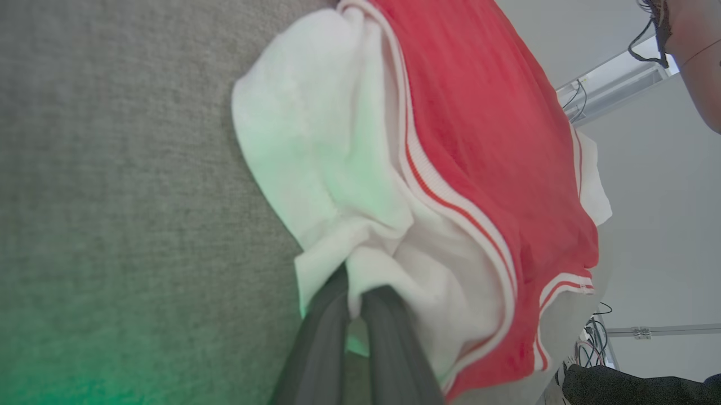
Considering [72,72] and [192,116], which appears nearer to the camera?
[72,72]

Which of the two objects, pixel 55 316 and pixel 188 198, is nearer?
pixel 55 316

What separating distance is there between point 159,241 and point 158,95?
0.037 meters

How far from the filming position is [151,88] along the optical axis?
0.068 metres

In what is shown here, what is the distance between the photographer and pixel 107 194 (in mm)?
60

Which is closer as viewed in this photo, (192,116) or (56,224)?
(56,224)

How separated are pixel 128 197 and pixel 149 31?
0.043 metres

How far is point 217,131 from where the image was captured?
80 mm

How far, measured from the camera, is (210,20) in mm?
82

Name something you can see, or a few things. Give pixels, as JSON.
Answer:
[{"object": "person", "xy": [693, 50]}, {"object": "sleeve", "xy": [315, 151]}]

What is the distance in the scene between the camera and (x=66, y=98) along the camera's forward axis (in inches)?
2.12

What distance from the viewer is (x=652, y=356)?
93.5 centimetres

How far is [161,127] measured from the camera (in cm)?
6.9

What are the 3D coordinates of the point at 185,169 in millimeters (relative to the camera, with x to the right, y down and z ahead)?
(-45, -7, 72)

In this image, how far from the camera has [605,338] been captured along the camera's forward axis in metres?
1.026

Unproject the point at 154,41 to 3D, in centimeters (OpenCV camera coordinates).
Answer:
(-5.2, -4.0, 6.8)
